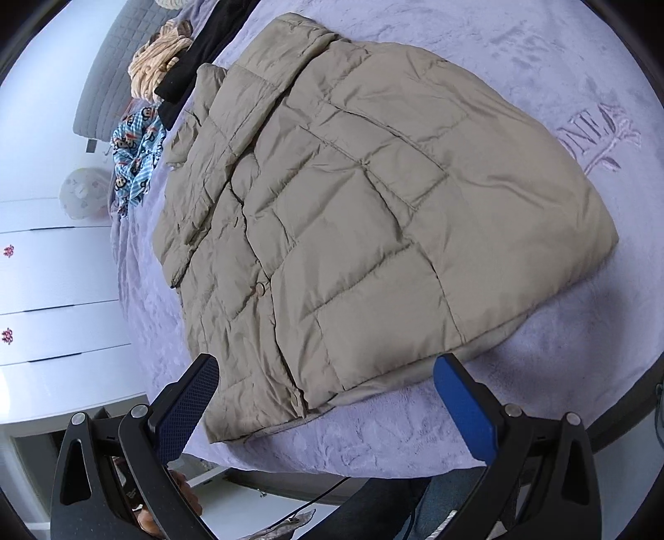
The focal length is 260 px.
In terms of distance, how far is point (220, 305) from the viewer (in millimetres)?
331

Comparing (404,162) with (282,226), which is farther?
(282,226)

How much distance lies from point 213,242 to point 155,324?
19.79 inches

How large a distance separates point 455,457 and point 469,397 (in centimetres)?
13.6

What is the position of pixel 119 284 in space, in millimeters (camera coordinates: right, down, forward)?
(-966, 12, 905)

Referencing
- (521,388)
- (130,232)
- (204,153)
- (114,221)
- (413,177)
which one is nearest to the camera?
(521,388)

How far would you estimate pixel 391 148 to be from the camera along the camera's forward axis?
0.165m

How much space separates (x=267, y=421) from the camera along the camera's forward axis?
0.254m

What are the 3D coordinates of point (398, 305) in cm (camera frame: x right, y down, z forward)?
(4.7, 1.5, 15.8)

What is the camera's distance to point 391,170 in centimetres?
16.7

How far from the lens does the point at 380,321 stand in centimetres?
16.5

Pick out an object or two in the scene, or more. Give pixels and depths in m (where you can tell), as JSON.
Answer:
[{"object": "tan striped cloth", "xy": [157, 62]}, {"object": "blue cartoon-print cloth", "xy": [137, 158], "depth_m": 0.657}]

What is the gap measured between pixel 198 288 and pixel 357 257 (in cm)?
31.4

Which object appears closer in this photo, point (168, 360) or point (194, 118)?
point (194, 118)

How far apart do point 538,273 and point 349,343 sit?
0.133 m

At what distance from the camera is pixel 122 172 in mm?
636

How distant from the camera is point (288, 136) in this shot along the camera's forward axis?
0.242 m

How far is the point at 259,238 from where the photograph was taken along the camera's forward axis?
270mm
